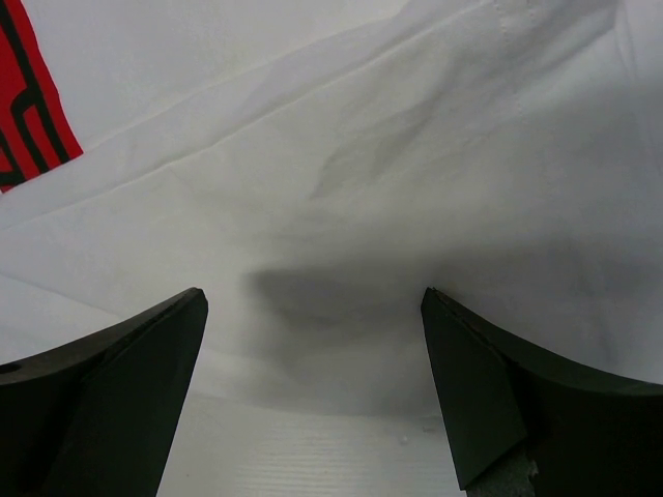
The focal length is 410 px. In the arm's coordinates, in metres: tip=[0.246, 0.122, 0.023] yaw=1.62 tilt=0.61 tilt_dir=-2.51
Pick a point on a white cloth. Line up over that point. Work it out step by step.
White cloth: pixel (307, 161)
Going straight down, the gripper lands at: (329, 283)
Gap right in the picture ≈ -0.008 m
Gap up in the picture ≈ 0.047 m
Picture right, in the arm's axes = (cos(yaw), sin(yaw)) = (cos(1.62), sin(1.62)) = (-0.049, 0.999)
Picture up, in the arm's axes = (-sin(yaw), cos(yaw)) = (-0.999, -0.049)
Move = gap right * picture right + gap up * picture up = -0.008 * (-0.049, 0.999) + 0.047 * (-0.999, -0.049) = (-0.047, -0.010) m
New position = tip + move = (0.246, 0.122) + (-0.047, -0.010) = (0.199, 0.112) m
Distance to move = sqrt((-0.047)^2 + (-0.010)^2) = 0.048 m
Lined up before moving (within 0.02 m)? 0.048 >= 0.02, so no
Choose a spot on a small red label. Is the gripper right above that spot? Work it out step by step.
Small red label: pixel (37, 140)
Going straight down, the gripper lands at: (329, 283)
Gap right in the picture ≈ -0.146 m
Gap up in the picture ≈ 0.049 m
Picture right, in the arm's axes = (cos(yaw), sin(yaw)) = (cos(1.62), sin(1.62)) = (-0.049, 0.999)
Picture up, in the arm's axes = (-sin(yaw), cos(yaw)) = (-0.999, -0.049)
Move = gap right * picture right + gap up * picture up = -0.146 * (-0.049, 0.999) + 0.049 * (-0.999, -0.049) = (-0.042, -0.148) m
New position = tip + move = (0.246, 0.122) + (-0.042, -0.148) = (0.204, -0.026) m
Distance to move = sqrt((-0.042)^2 + (-0.148)^2) = 0.154 m
Lined up (within 0.02 m)? 0.154 >= 0.02, so no
